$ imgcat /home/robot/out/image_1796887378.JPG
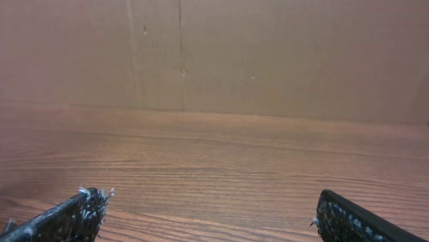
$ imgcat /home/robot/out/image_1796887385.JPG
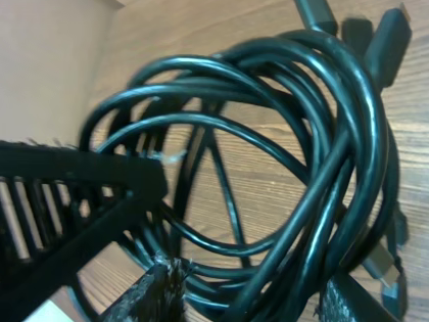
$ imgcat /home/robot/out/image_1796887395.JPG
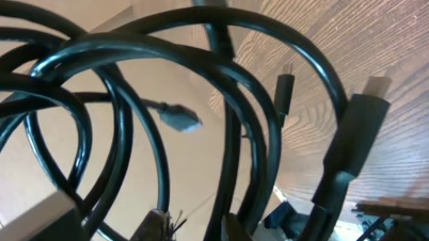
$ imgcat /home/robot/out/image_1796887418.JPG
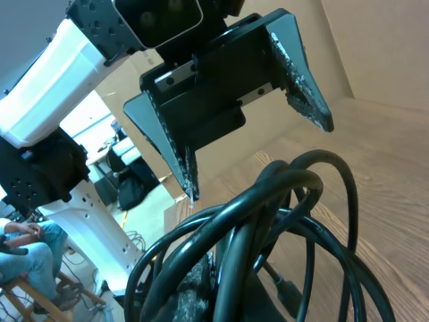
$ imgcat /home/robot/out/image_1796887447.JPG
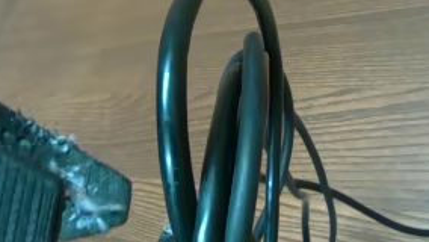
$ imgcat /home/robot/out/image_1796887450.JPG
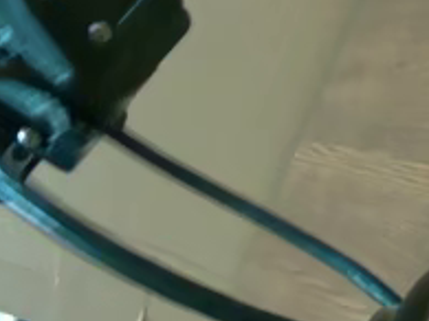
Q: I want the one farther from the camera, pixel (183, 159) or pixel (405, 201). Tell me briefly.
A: Between pixel (405, 201) and pixel (183, 159), the one that lies farther from the camera is pixel (183, 159).
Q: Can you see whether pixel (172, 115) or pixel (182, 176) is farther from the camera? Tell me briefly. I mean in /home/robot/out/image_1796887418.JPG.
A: From the camera's viewpoint, the farther of pixel (172, 115) and pixel (182, 176) is pixel (172, 115).
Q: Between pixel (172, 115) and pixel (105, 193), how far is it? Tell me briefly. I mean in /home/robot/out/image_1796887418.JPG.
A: Pixel (172, 115) lies at a distance from pixel (105, 193) of about 3853 millimetres.
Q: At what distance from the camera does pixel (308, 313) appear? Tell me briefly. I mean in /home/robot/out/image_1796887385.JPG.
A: The distance from the camera to pixel (308, 313) is 372 millimetres.
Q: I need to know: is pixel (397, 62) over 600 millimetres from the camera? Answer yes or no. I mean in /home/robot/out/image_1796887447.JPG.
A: No.
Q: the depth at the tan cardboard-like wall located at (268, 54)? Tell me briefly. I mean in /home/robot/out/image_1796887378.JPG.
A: Measured from the camera, the tan cardboard-like wall located at (268, 54) is 560 millimetres away.
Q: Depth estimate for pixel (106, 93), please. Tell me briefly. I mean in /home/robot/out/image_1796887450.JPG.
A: The estimated depth of pixel (106, 93) from the camera is 234 millimetres.
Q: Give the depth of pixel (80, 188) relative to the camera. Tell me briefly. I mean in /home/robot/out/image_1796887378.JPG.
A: The distance from the camera to pixel (80, 188) is 359 millimetres.
